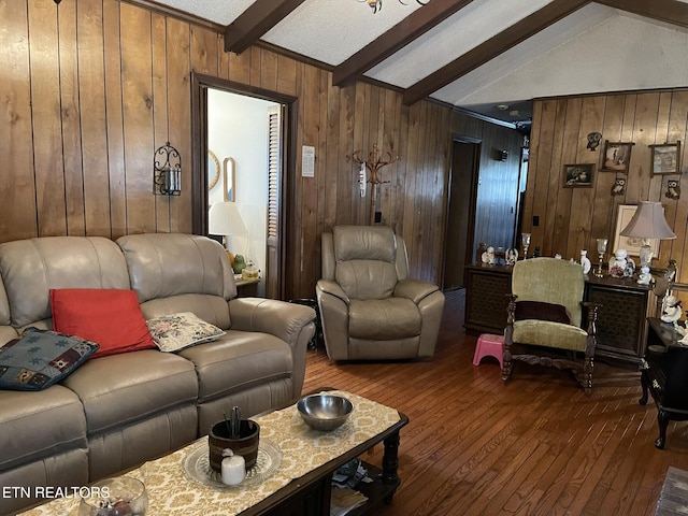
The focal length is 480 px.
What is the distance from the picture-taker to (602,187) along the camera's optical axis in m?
4.88

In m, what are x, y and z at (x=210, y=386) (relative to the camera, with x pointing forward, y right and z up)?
(2.35, -0.65, -0.62)

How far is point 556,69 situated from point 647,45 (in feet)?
2.66

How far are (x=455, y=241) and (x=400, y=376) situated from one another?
11.4 ft

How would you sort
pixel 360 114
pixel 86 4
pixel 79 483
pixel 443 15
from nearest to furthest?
pixel 79 483 < pixel 86 4 < pixel 443 15 < pixel 360 114

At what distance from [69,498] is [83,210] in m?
1.93

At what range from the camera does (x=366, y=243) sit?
4.24 metres

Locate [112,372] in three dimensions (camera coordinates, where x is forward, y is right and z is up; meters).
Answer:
(2.09, -1.00, -0.49)

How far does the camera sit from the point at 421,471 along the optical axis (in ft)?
7.64

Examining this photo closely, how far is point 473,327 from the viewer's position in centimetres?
462

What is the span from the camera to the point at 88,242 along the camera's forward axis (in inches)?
104

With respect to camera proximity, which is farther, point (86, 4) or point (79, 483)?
point (86, 4)

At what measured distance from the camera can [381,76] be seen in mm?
4734

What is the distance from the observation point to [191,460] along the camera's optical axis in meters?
1.59

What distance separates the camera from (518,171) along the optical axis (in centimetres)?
767

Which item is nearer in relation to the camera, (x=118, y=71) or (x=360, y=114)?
(x=118, y=71)

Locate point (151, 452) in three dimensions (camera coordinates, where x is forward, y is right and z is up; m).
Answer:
(2.16, -0.86, -0.86)

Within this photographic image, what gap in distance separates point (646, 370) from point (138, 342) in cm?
303

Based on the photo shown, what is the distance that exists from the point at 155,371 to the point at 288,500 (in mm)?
995

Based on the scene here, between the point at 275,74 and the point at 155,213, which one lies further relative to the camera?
the point at 275,74

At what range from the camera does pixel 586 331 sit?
3664 mm

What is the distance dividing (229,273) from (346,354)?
1.12 meters

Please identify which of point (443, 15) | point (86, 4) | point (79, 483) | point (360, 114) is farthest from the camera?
point (360, 114)
